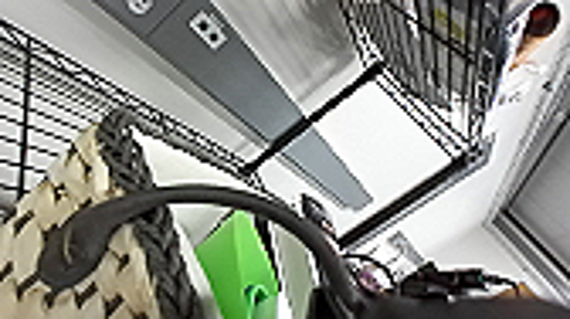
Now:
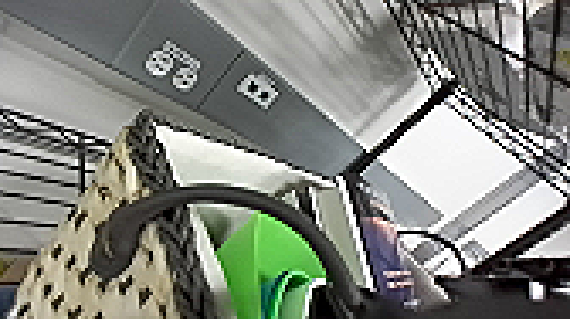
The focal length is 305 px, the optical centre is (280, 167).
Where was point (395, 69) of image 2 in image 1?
[335, 43]
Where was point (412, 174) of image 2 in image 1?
[346, 152]
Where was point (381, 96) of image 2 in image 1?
[322, 68]
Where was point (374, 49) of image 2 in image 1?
[318, 20]
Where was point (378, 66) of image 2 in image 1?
[320, 36]
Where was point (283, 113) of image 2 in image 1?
[230, 60]
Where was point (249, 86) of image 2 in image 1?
[200, 24]
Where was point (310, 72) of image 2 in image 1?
[259, 29]
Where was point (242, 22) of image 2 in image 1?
out of view
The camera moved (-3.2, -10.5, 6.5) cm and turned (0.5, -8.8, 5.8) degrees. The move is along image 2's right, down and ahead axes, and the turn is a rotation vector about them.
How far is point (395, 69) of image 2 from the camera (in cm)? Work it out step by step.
In image 1: (335, 43)
Lens distortion: small
Corrected for the turn = (335, 43) rotated by (-0.5, 8.8, -5.8) degrees = (371, 34)
Shift in y = 34 - 69 = -35 px
Pixels from centre = 34 - 167 = -133 px
Depth = (focal length × move down - pixels from centre × move ahead) / shift = (305 × (-10.5) - (-133) × 6.5) / (-35) = (-3202.5 - (-864.5)) / (-35) = -2338 / (-35) = 66.8 cm
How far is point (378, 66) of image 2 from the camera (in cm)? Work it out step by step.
In image 1: (320, 36)
Lens distortion: small
Corrected for the turn = (320, 36) rotated by (-0.5, 8.8, -5.8) degrees = (355, 30)
Shift in y = 30 - 66 = -36 px
Pixels from centre = 30 - 167 = -137 px
Depth = (focal length × move down - pixels from centre × move ahead) / shift = (305 × (-10.5) - (-137) × 6.5) / (-36) = (-3202.5 - (-890.5)) / (-36) = -2312 / (-36) = 64.2 cm
